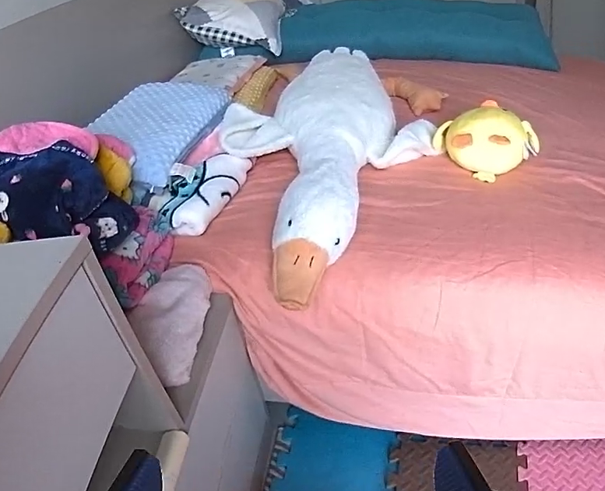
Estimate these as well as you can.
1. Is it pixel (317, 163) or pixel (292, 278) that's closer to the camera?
Pixel (292, 278).
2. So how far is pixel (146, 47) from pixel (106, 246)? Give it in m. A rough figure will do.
Estimated: 1.04 m.
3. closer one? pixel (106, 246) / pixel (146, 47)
Going with pixel (106, 246).
